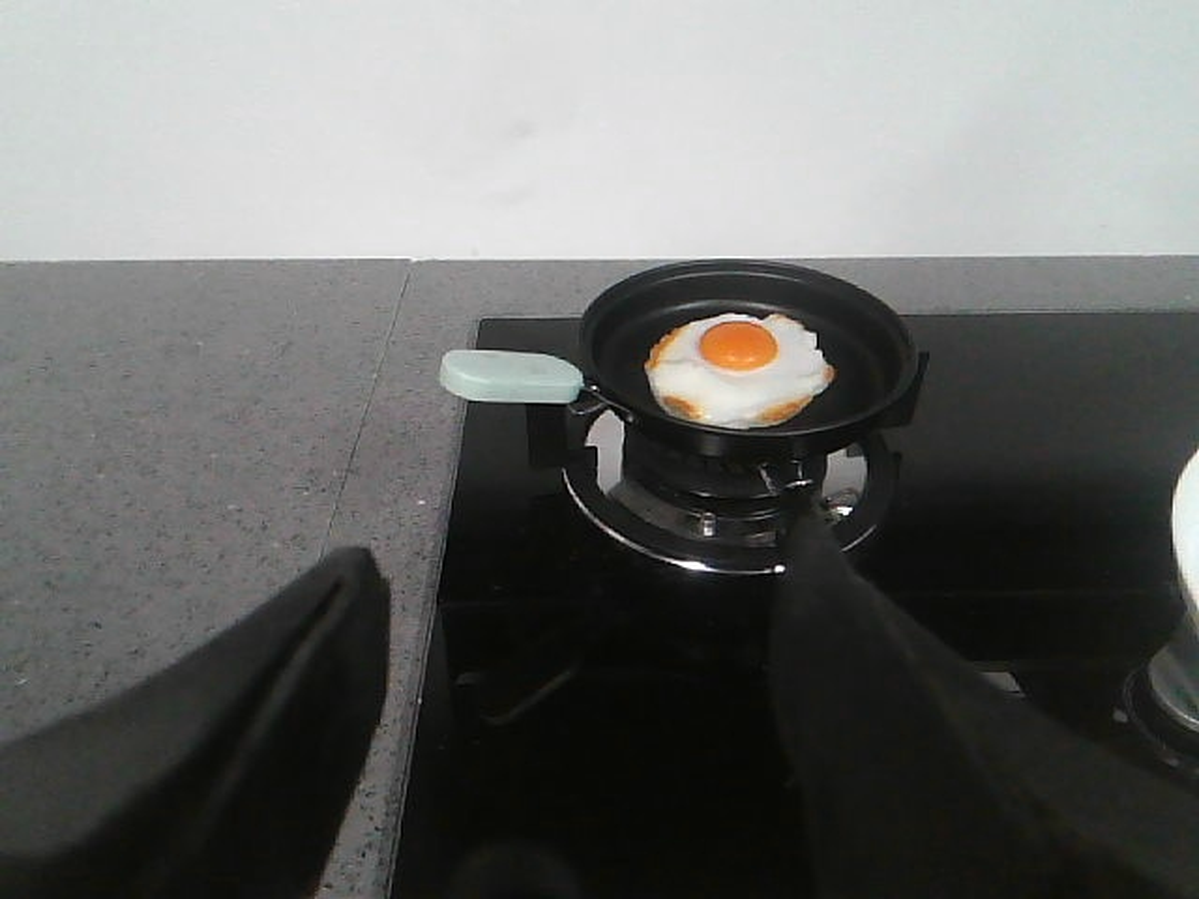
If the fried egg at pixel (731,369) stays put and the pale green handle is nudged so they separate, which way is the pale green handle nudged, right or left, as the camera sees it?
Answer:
left
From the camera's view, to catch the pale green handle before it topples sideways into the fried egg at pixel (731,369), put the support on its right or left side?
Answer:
right
